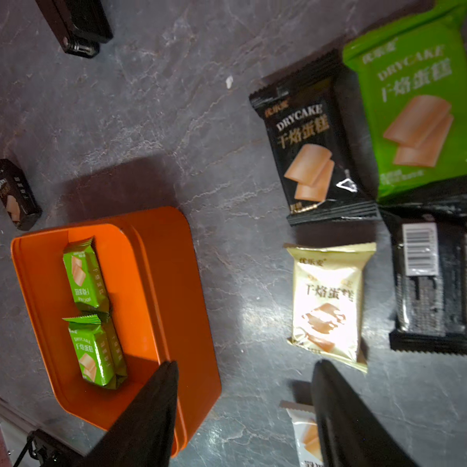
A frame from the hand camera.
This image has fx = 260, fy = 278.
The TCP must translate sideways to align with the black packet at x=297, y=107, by 31 millimetres to the right.
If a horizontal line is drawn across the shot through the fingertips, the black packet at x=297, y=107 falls above it.
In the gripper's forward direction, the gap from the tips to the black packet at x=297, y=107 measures 102 millimetres.
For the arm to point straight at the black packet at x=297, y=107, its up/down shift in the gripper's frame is 78 millimetres up.
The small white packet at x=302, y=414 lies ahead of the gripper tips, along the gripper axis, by 55 millimetres.
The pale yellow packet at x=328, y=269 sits 92 millimetres from the gripper's fingertips.
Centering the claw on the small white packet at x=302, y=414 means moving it 44 millimetres to the right and 115 millimetres down.
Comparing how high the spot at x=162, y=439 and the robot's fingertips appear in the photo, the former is lower.
